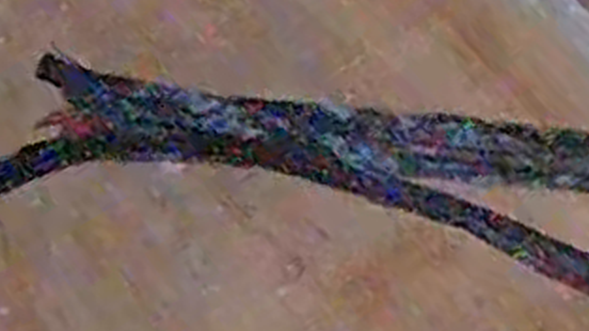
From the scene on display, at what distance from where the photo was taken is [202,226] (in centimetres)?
47.9

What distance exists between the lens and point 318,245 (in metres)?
0.478

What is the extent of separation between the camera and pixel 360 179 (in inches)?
19.43

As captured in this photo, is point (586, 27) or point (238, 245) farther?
point (586, 27)

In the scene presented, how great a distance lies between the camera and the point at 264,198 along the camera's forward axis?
487 millimetres

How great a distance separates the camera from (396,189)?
1.613 ft

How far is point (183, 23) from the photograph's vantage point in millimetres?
573

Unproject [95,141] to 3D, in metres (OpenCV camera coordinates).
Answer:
(-0.090, -0.011, 0.490)

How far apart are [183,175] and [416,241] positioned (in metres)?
0.107

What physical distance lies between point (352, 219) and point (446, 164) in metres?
0.050

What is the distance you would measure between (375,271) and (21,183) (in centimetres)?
16.1

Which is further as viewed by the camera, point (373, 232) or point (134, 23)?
point (134, 23)

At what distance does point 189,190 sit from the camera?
1.594 ft

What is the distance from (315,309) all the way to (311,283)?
12mm

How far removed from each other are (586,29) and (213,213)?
213 millimetres

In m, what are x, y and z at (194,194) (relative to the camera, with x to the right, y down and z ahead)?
(-0.044, 0.013, 0.485)

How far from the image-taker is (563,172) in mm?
488

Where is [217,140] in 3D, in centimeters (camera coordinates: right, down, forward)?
(-3.5, -1.2, 49.6)

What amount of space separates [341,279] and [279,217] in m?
0.039

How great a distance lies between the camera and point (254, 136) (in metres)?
0.498
